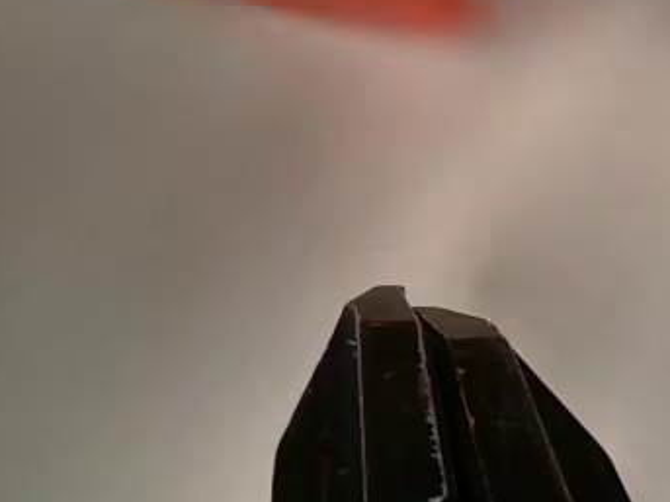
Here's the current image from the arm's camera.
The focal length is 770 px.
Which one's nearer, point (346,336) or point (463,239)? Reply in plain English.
In the depth comparison of point (346,336) and point (463,239), the closer one is point (346,336).
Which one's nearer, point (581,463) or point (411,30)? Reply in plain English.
In the depth comparison of point (581,463) and point (411,30), the closer one is point (581,463).
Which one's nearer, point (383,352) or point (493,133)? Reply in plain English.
In the depth comparison of point (383,352) and point (493,133), the closer one is point (383,352).
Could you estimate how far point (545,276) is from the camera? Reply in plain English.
The distance from the camera to point (545,276) is 137mm.
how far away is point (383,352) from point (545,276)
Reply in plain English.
Taking depth into account, point (545,276) and point (383,352) are 69mm apart.
